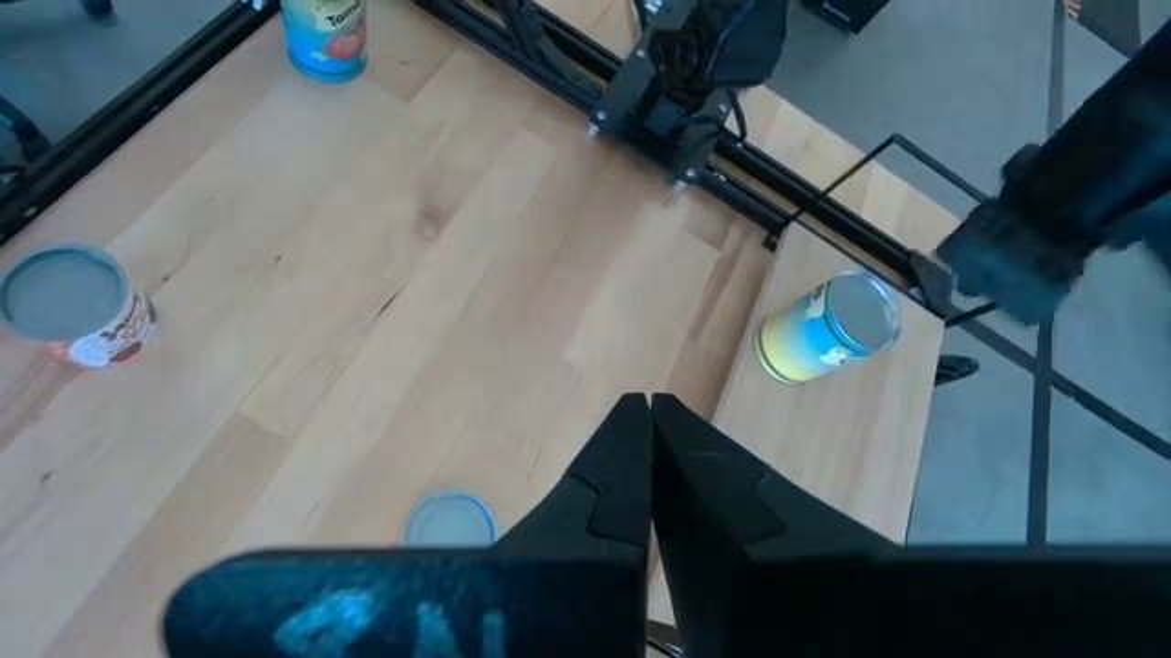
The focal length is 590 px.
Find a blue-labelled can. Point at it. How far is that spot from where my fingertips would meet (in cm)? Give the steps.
Where the fingertips would meet: pixel (642, 425), depth ≈ 10.9 cm
Blue-labelled can: pixel (332, 55), depth ≈ 49.9 cm
Ahead = object depth - fingertip depth = 49.9 - 10.9 = 39.0 cm
Right of the fingertips ≈ -22.4 cm
Down from the fingertips ≈ -24.7 cm
Distance = √(ahead² + right² + down²) = √(39.0² + (-22.4)² + (-24.7)²) = 51.3 cm
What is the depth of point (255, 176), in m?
0.475
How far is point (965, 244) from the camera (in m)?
0.284
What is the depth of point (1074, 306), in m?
2.214
